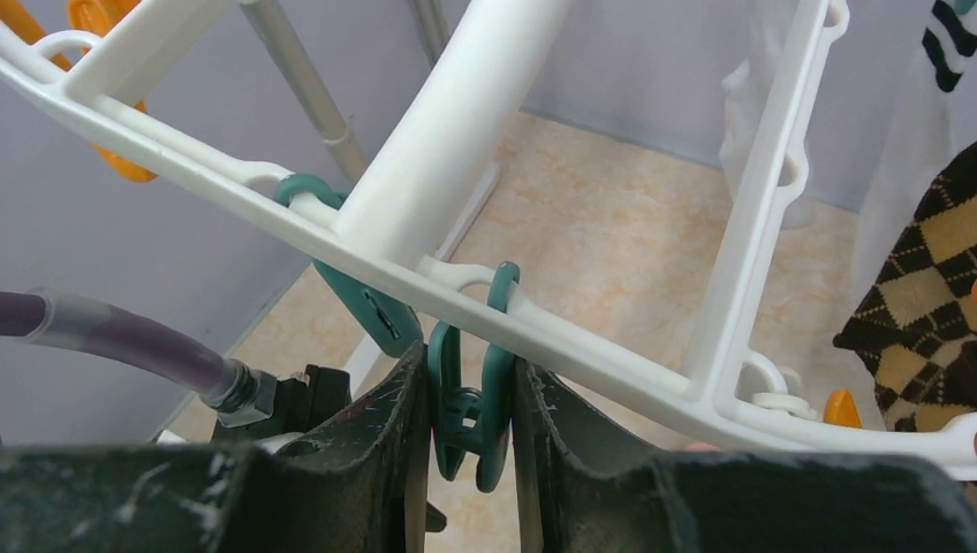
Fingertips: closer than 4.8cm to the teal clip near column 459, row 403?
Yes.

